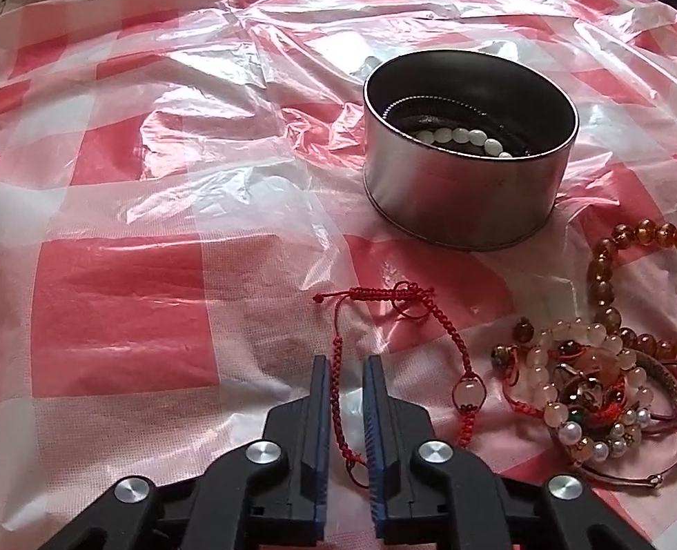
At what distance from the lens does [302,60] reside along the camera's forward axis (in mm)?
253

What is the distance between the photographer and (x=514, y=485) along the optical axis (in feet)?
0.239

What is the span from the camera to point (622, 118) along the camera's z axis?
0.220 metres

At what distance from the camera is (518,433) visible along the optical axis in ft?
0.400

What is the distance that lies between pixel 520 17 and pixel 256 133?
299 millimetres

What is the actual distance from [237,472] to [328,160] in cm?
16.1

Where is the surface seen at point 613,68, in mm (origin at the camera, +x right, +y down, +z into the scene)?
(232, -172, 272)

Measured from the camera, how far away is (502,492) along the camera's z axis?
69mm

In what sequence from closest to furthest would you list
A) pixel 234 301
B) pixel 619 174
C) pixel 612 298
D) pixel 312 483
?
pixel 312 483 → pixel 234 301 → pixel 612 298 → pixel 619 174

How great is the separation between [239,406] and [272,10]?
1.053 feet

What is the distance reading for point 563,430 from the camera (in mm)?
114

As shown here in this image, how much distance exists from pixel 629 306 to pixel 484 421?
0.090 metres

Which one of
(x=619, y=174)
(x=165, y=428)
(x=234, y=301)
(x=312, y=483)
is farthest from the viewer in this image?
(x=619, y=174)

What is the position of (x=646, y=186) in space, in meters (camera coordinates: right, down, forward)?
(0.162, -0.045, 0.177)

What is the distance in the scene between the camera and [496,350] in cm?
13.8

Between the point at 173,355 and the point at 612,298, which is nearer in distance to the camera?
the point at 173,355

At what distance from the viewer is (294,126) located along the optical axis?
217 millimetres

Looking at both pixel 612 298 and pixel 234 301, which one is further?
pixel 612 298

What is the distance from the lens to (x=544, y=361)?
0.135m

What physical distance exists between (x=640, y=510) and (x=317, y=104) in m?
0.250

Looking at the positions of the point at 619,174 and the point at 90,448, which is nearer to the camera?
the point at 90,448

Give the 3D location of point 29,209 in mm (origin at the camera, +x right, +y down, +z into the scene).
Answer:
(-121, -25, 133)

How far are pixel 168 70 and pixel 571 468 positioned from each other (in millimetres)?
284
